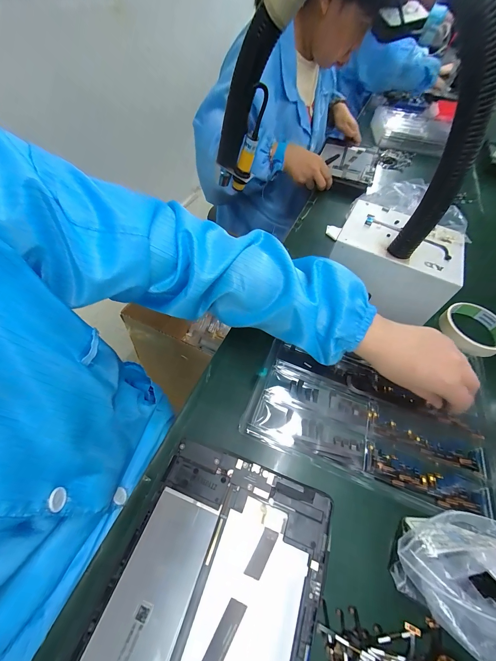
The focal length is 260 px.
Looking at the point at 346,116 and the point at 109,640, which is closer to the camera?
the point at 109,640

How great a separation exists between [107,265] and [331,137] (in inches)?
32.34

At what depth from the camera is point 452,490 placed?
0.269 meters

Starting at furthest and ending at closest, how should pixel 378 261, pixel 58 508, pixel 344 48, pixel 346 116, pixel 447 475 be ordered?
pixel 346 116, pixel 344 48, pixel 378 261, pixel 447 475, pixel 58 508

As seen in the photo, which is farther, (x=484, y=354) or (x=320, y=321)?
(x=484, y=354)

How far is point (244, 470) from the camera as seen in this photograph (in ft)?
0.799

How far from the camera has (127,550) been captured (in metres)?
0.211

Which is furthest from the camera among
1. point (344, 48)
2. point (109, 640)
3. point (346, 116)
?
point (346, 116)

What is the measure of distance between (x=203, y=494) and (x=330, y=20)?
0.771 metres

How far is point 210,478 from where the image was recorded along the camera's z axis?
23.7 cm

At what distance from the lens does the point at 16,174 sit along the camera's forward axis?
169 millimetres

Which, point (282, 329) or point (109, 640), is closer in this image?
point (109, 640)

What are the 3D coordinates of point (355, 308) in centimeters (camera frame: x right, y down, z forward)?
(10.9, -2.2, 26.6)

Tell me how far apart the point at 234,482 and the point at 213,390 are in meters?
0.107

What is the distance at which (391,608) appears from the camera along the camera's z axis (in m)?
0.217

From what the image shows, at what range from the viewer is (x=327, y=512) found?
0.756ft

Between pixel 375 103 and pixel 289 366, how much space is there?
126.0 cm

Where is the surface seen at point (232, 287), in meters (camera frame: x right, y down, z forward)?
(-0.017, -0.046, 0.282)

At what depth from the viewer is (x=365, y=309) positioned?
0.278m

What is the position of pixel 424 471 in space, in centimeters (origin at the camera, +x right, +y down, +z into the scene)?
(18.8, 15.0, 27.9)

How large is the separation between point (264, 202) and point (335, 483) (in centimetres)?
73.0

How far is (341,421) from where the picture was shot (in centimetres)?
30.0

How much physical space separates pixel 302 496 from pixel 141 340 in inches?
20.17
